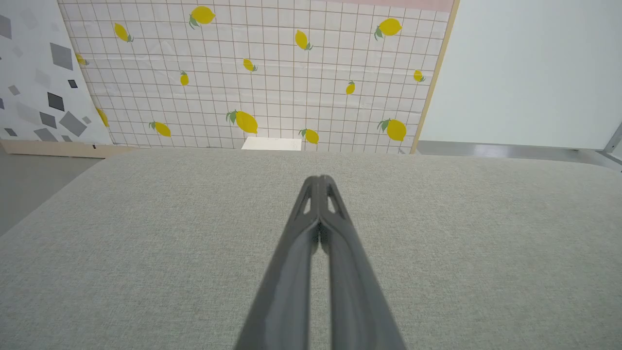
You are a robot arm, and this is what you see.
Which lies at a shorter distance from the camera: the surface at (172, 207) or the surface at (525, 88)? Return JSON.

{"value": "surface at (172, 207)"}

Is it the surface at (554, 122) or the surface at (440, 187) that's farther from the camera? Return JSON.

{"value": "surface at (554, 122)"}

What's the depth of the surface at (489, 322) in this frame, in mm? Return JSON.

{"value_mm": 191}

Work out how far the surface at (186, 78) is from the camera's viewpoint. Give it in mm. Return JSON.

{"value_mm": 832}

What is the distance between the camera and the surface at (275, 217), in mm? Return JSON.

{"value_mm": 281}

